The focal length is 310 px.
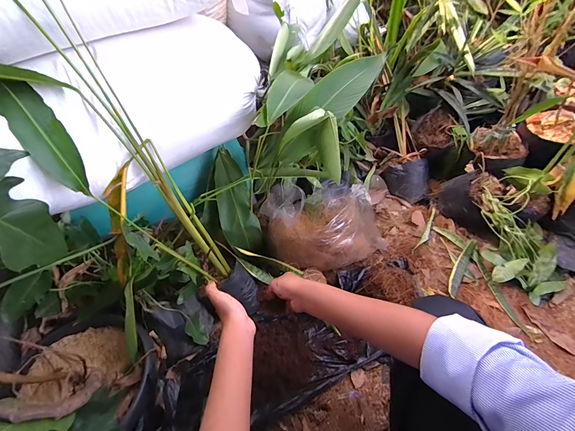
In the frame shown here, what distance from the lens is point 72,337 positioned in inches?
32.61

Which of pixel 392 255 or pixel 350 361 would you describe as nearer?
pixel 350 361

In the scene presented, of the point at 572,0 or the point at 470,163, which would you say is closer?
the point at 572,0

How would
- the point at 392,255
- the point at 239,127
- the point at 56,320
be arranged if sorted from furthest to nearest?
the point at 392,255 > the point at 56,320 > the point at 239,127

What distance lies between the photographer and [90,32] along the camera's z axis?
551 millimetres

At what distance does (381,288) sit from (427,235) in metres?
0.299

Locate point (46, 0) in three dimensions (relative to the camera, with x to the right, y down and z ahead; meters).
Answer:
(-0.375, -0.334, 0.478)

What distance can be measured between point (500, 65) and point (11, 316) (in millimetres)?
1583

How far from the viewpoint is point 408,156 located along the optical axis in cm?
113.0

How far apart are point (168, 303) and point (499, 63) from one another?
52.57 inches

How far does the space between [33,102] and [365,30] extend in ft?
4.035

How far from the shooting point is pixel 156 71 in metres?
0.678

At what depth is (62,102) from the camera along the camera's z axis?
0.562 m

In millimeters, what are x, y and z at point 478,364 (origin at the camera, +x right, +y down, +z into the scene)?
(189, 148, 304)

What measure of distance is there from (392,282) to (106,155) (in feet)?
2.603

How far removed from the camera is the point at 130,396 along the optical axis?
0.773 m

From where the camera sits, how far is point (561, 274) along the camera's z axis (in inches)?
37.11

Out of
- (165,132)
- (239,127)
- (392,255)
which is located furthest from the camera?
(392,255)

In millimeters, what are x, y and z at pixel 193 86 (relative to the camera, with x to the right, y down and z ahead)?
(-217, -298, 712)

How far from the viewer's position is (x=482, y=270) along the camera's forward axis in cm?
95.6

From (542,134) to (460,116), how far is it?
0.277m

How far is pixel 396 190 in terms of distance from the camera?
45.34 inches

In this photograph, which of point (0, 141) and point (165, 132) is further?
point (165, 132)
